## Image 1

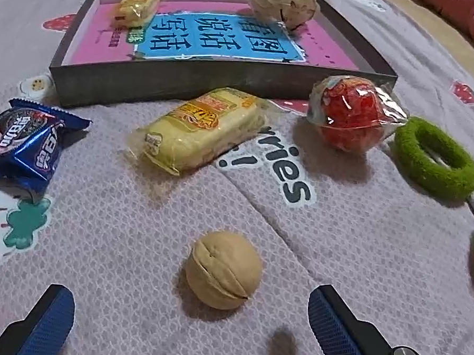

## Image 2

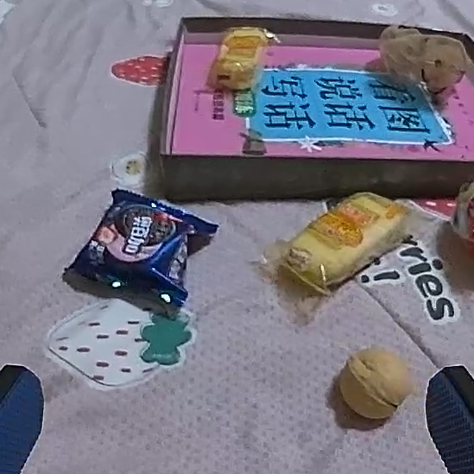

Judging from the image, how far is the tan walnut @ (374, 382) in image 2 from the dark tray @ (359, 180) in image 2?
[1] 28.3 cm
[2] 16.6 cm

2

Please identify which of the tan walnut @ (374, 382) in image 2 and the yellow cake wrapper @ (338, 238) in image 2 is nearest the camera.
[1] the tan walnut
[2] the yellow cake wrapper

1

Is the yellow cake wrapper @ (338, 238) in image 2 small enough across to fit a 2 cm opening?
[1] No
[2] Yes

1

